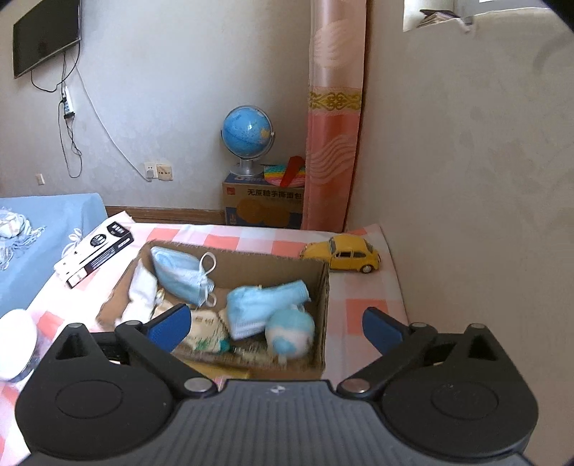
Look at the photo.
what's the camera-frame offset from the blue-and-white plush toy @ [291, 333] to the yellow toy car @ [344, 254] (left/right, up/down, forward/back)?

right 8 cm / up 6 cm / forward 14 cm

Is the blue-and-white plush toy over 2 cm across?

yes

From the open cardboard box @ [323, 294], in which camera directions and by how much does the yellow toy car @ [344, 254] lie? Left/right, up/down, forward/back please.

right 4 cm / up 4 cm / forward 9 cm

